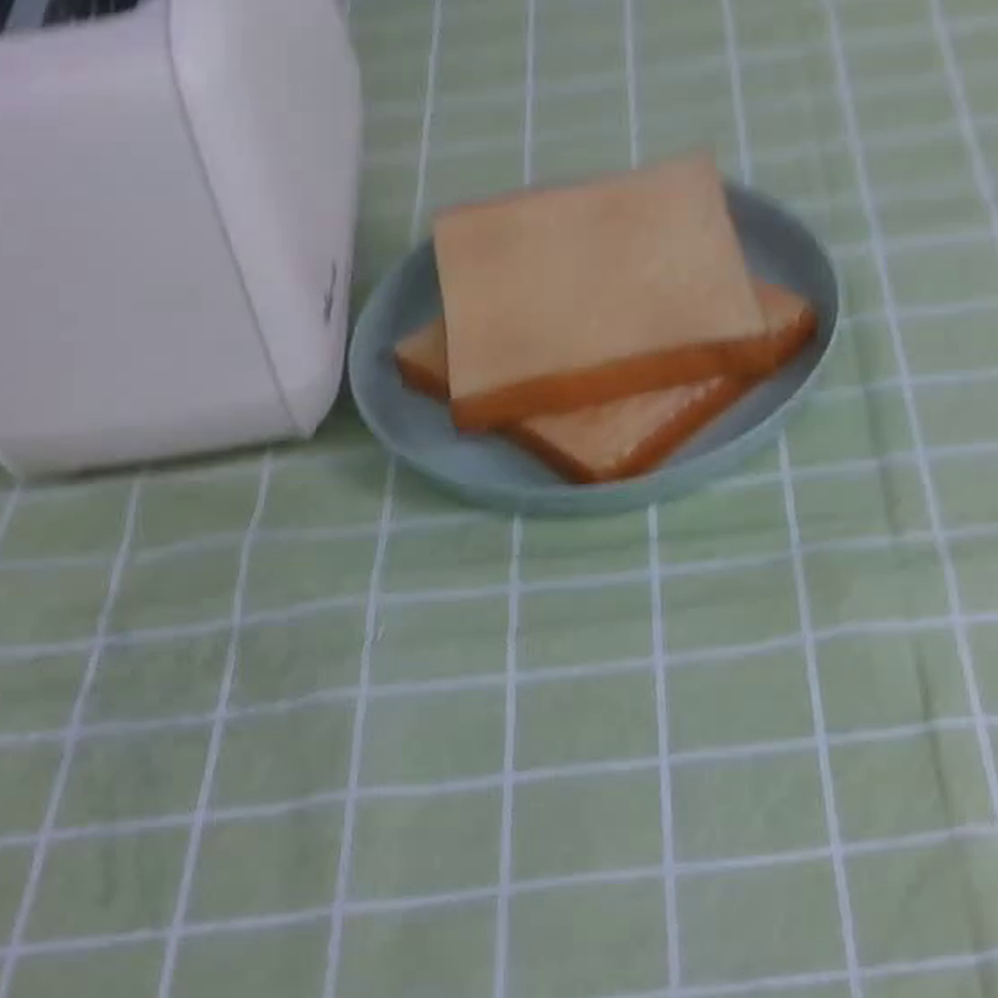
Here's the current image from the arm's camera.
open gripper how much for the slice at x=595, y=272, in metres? 0.113 m
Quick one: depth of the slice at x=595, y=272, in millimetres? 611 mm
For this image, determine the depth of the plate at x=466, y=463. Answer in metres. 0.593 m
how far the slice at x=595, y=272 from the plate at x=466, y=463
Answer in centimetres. 8.9 cm
